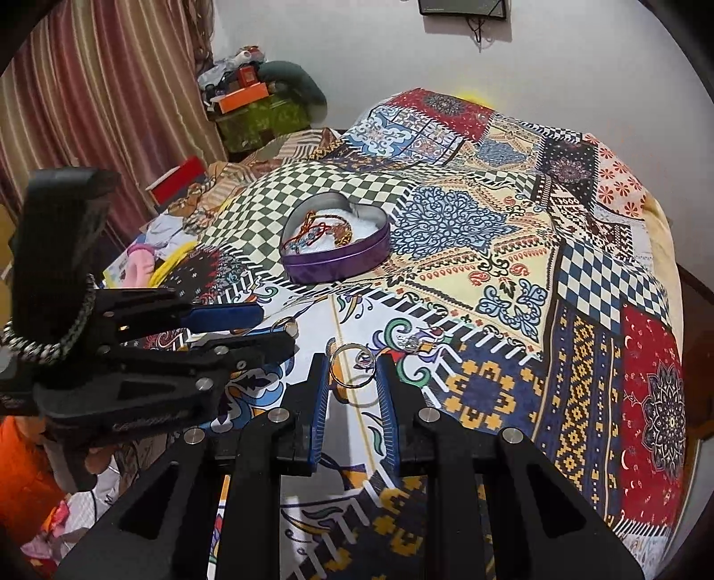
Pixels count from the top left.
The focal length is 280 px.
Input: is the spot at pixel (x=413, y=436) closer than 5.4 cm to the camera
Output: No.
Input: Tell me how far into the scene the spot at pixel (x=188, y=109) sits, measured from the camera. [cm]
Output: About 125.9 cm.
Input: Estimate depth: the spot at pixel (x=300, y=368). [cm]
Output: About 15.6 cm.
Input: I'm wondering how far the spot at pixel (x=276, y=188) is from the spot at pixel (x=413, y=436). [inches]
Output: About 13.3 in.
